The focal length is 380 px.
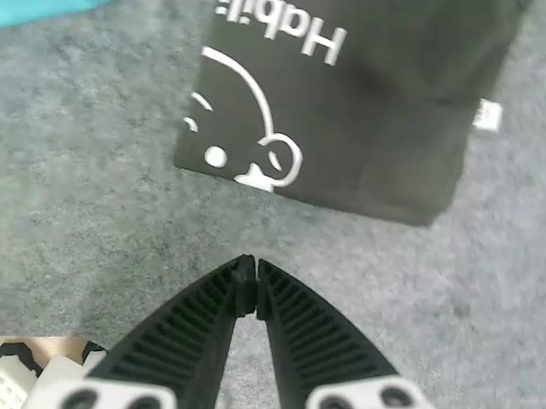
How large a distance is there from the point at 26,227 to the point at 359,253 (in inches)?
8.24

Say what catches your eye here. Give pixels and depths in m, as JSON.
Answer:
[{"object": "black shirt", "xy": [375, 112], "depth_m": 0.214}]

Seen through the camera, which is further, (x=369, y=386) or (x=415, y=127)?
(x=415, y=127)

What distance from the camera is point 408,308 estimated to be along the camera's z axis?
27.9 cm

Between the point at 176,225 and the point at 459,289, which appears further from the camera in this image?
the point at 459,289

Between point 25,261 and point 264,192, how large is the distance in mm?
152

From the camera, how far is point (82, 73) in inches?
8.27

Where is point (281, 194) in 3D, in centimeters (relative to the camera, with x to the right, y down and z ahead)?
(0.0, -0.6, 22.8)

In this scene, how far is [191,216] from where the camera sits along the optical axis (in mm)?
240

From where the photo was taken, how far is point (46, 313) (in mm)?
245

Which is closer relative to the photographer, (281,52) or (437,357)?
(281,52)

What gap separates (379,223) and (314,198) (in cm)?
5.7

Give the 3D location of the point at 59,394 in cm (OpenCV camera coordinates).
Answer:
(-4.0, 3.4, 6.9)

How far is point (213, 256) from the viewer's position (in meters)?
0.249

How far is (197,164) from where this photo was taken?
217mm

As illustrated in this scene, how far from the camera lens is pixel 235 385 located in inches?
10.87

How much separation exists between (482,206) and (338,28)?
0.505ft

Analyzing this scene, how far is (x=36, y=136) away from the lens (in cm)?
21.7
